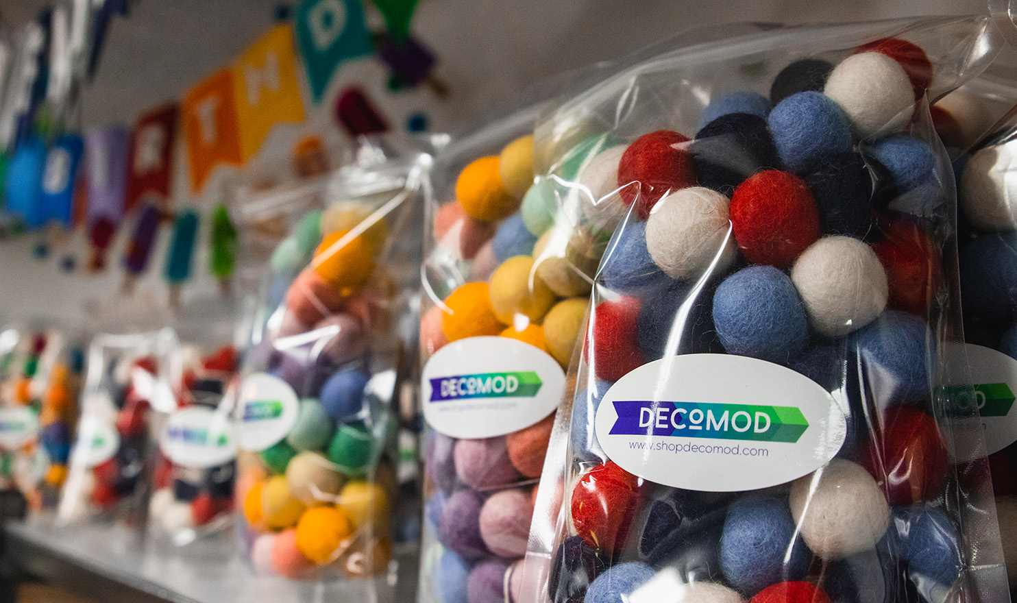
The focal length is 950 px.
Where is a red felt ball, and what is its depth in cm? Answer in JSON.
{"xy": [908, 266], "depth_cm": 26.2}
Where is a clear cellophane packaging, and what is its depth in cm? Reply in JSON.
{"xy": [333, 379], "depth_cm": 41.9}
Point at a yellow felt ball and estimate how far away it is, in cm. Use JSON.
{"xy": [565, 327], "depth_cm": 31.6}
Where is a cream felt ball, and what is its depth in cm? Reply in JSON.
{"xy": [840, 285], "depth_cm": 24.8}
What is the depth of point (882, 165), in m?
0.271
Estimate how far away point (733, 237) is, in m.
0.262
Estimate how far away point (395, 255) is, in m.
0.453
